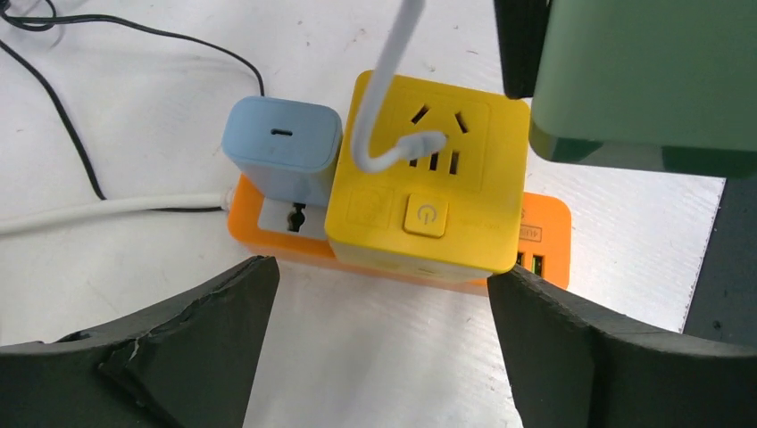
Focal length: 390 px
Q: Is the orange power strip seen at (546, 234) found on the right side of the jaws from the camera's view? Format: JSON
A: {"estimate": true}
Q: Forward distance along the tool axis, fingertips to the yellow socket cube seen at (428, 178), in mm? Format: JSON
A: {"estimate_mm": 8}
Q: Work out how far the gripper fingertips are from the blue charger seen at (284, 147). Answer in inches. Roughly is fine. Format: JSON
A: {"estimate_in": 2}
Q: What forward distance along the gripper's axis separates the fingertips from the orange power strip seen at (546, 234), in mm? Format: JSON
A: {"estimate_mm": 25}
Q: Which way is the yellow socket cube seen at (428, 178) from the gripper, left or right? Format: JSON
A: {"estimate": "right"}
